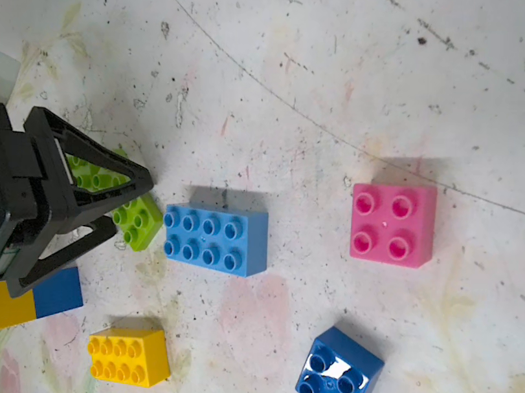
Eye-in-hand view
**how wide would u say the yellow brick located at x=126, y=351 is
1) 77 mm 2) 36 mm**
2

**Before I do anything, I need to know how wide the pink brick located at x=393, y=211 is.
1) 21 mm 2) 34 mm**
2

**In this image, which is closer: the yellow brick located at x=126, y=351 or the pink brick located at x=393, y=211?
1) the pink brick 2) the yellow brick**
1

